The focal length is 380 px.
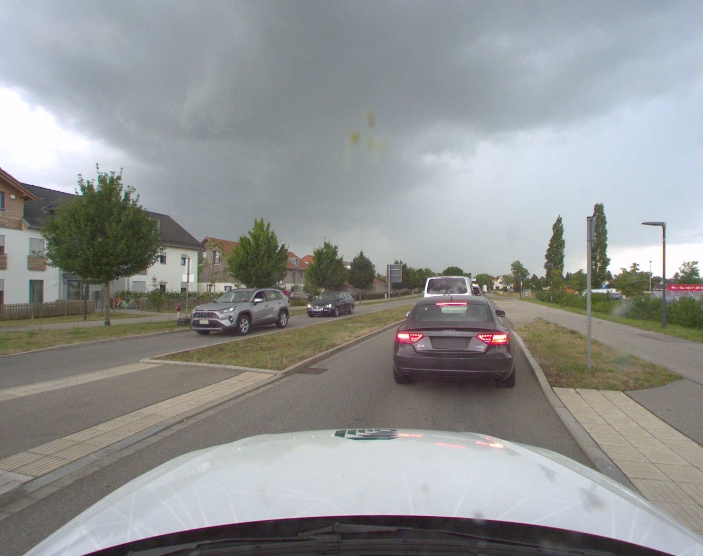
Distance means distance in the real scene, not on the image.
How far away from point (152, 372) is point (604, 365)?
8.21 metres

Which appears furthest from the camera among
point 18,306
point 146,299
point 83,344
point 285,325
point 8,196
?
point 146,299

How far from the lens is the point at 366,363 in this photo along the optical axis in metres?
7.86

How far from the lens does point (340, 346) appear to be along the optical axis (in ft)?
31.6

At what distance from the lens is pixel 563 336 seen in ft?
35.4

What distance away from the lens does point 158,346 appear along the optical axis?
10.7m

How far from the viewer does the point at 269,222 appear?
92.3ft

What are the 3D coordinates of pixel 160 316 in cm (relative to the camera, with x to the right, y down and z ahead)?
(-1297, 258, 2605)

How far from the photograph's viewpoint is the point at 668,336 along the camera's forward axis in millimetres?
12049

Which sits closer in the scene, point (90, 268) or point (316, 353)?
point (316, 353)

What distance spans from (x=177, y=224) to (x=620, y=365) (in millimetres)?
45396

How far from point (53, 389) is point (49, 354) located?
4.95m

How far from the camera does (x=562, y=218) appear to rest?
70.3 m

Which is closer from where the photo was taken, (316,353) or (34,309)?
(316,353)

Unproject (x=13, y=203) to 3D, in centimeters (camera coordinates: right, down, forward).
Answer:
(-2266, -491, 2602)

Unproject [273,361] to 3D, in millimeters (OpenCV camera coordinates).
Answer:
(-1571, 1665, 7589)

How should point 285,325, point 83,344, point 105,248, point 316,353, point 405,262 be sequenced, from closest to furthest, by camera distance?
point 316,353
point 83,344
point 285,325
point 105,248
point 405,262

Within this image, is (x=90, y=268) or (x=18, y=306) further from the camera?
(x=18, y=306)

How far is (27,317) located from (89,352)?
1843cm

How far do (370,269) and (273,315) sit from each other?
3603cm

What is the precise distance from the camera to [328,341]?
10272mm

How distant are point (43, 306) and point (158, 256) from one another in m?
11.7

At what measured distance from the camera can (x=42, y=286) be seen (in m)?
27.7
